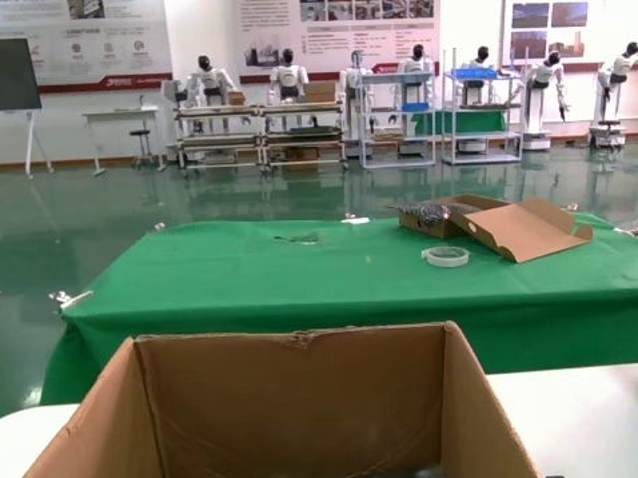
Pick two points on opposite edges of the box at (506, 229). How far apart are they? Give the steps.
True size ≈ 43.7 cm
Edges: (402, 225), (592, 233)
Size in the image = √((592 − 402)² + (233 − 225)²) = 190 px
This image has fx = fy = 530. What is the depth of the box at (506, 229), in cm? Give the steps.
Depth = focal length × true size / size in the image = 530 × 43.7 / 190 = 121.9 cm
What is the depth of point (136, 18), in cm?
658.3
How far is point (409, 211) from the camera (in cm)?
129.4
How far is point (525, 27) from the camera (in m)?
6.881
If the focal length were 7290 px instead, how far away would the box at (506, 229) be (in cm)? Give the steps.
Depth = focal length × true size / size in the image = 7290 × 43.7 / 190 = 1676.7 cm
